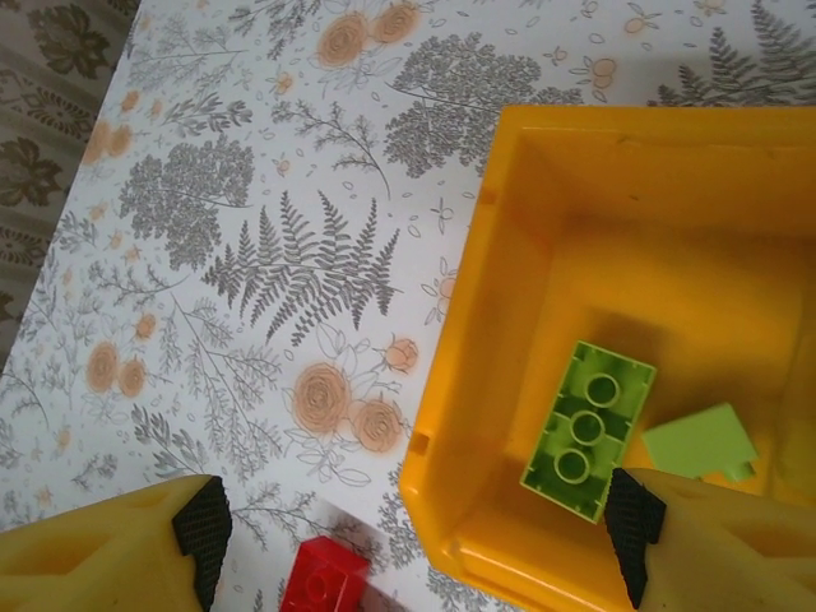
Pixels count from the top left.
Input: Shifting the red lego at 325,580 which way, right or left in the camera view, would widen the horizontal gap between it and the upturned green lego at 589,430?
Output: left
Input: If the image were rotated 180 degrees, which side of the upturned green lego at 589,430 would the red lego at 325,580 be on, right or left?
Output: right
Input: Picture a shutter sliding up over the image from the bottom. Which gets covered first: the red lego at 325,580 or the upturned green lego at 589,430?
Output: the red lego
